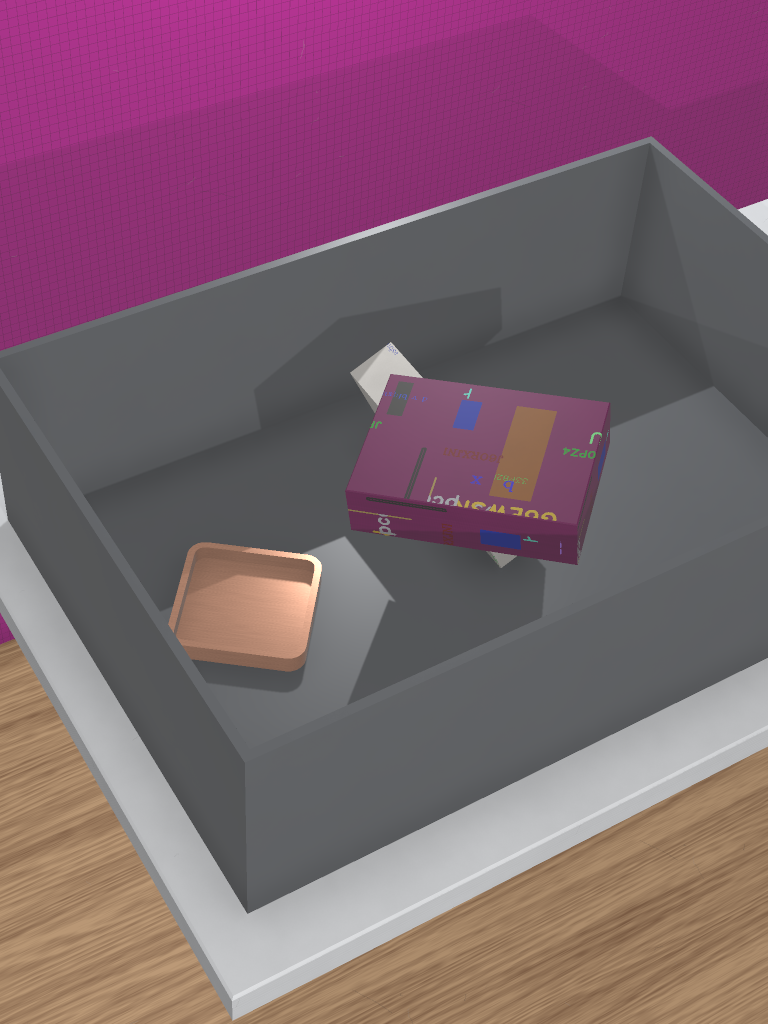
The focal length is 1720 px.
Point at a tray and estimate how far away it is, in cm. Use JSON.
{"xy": [246, 606], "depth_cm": 129.3}
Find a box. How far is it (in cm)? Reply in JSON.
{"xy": [480, 468], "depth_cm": 120.9}
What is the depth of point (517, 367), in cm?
149.8
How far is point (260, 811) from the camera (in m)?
1.044
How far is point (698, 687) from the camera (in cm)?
126.0
